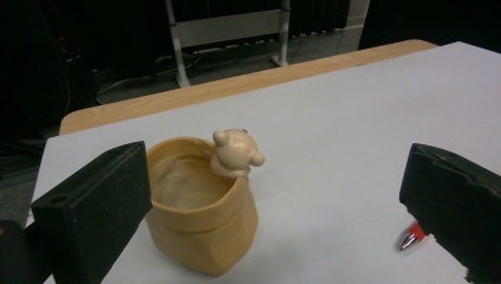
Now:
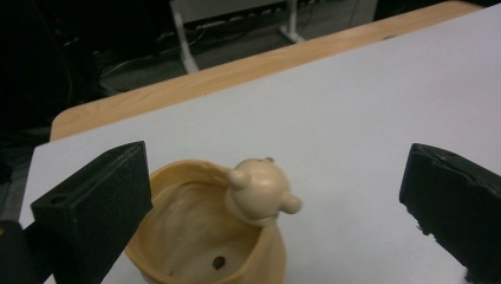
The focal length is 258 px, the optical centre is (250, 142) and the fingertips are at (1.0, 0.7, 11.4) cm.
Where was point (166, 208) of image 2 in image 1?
[163, 176]
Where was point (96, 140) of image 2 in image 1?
[102, 135]
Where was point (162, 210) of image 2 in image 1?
[161, 176]
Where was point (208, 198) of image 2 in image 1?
[198, 173]
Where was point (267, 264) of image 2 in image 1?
[240, 215]
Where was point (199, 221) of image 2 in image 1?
[189, 195]
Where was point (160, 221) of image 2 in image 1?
[158, 187]
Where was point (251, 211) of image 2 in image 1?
[228, 163]
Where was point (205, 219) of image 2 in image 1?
[194, 194]
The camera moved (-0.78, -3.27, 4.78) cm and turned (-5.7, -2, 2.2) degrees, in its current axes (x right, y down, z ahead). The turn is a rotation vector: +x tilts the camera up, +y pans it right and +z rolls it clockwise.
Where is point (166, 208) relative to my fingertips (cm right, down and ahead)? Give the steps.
Match in image 1: (163, 176)
Lens distortion: small
Without the rotation = (163, 176) rotated by (5.7, 2, -2.2) degrees = (174, 153)
Shift in y = 153 - 208 = -55 px
Pixels from centre = 153 - 142 = 11 px
Depth = (focal length * move down - pixels from centre * move ahead) / shift = (258 * (-3.27) - 11 * 4.78) / (-55) = (-843.66 - 52.58) / (-55) = -896.24 / (-55) = 16.3 cm
Right of the camera = (x - centre x) * depth / focal length = (166 - 250) * 16.3 / 258 = -5.3 cm
Down from the camera = (y - centre y) * depth / focal length = (208 - 142) * 16.3 / 258 = 4.2 cm
From the fingertips = (right, down, depth) - fingertips = (-5.3, 4.2, 16.3) - (1.0, 0.7, 11.4) = (-6.3, 3.5, 4.9) cm
Between the fingers? no
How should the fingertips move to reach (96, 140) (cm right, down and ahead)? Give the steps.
Match in image 1: (102, 135)
Lens distortion: small
Without the rotation = (102, 135) rotated by (5.7, 2, -2.2) degrees = (112, 115)
Shift in y = 115 - 140 = -25 px
Pixels from centre = 115 - 142 = -27 px
Depth = (focal length * move down - pixels from centre * move ahead) / shift = (258 * (-3.27) - (-27) * 4.78) / (-25) = (-843.66 - (-129.06)) / (-25) = -714.6 / (-25) = 28.6 cm
Right of the camera: about -17.3 cm
Down from the camera: about -0.2 cm
From the fingertips = (right, down, depth) - fingertips = (-17.3, -0.2, 28.6) - (1.0, 0.7, 11.4) = (-18.3, -0.9, 17.2) cm
Between the fingers? no
